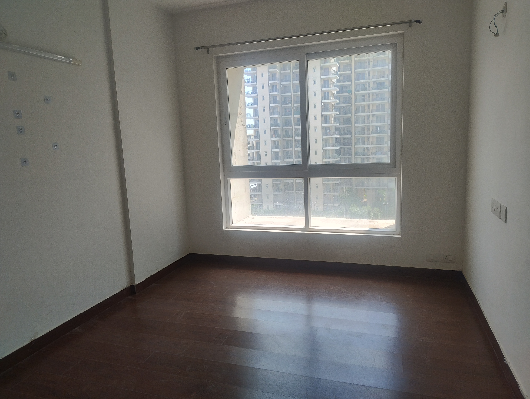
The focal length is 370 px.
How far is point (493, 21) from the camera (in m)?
2.255
